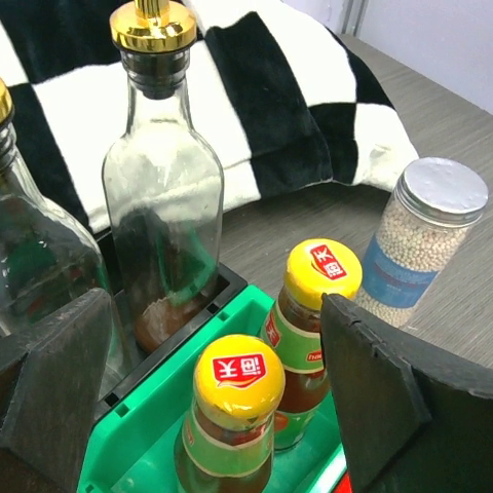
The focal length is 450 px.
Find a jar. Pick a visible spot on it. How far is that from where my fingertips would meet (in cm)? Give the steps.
Where the fingertips would meet: at (215, 302), depth: about 14.9 cm
Jar: at (435, 205), depth: about 28.3 cm
Ahead = object depth - fingertip depth = 28.3 - 14.9 = 13.4 cm
Right of the fingertips: about 13.9 cm
Down from the fingertips: about -4.6 cm
Straight-line distance = sqrt(ahead^2 + right^2 + down^2) = sqrt(13.4^2 + 13.9^2 + (-4.6)^2) = 19.8 cm
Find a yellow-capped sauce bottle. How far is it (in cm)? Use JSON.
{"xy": [224, 444], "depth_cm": 17.3}
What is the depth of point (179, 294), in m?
0.282
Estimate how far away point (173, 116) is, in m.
0.207
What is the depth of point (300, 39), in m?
0.380
